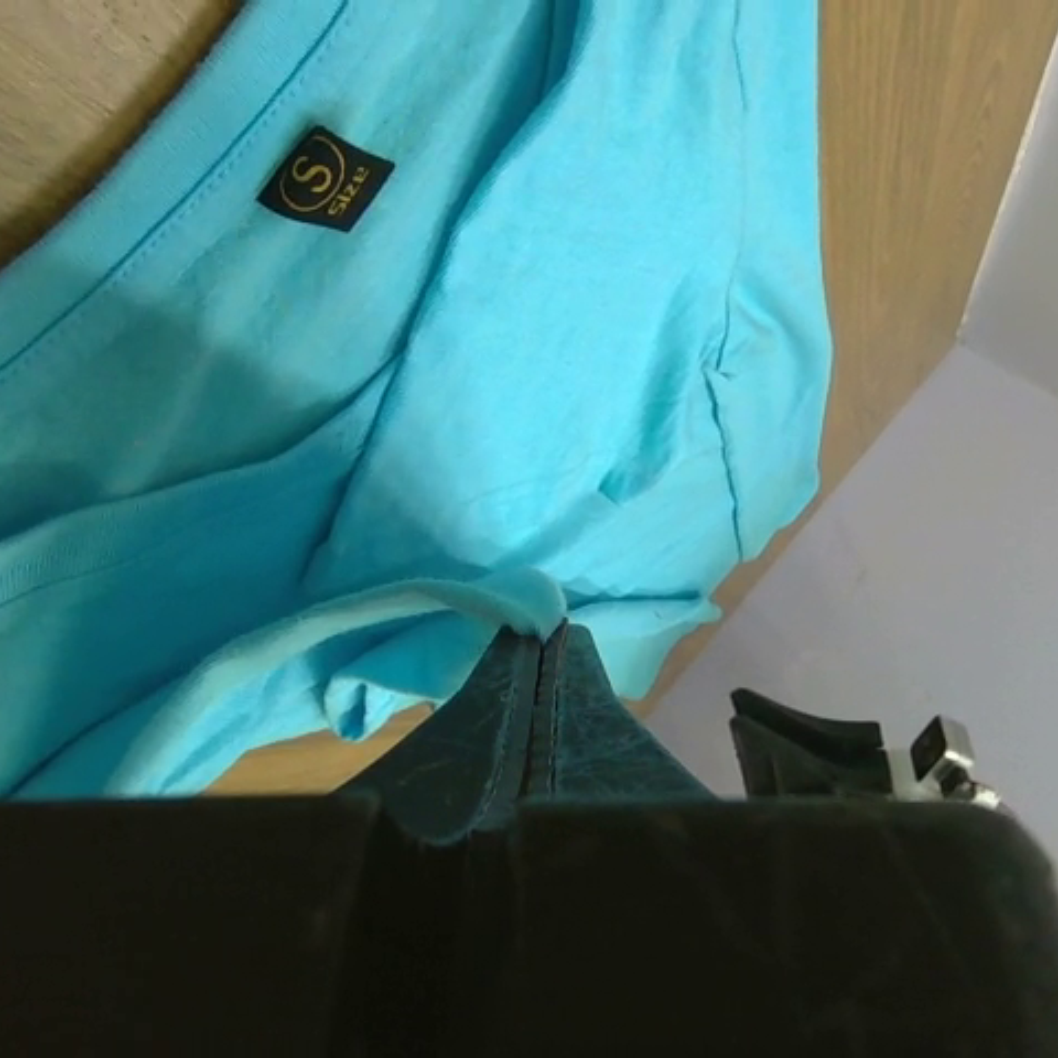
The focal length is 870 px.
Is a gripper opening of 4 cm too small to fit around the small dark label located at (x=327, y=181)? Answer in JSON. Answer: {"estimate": false}
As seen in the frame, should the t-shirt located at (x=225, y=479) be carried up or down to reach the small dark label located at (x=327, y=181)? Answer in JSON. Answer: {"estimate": "up"}
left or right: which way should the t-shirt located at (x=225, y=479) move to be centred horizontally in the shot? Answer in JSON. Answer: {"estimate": "right"}
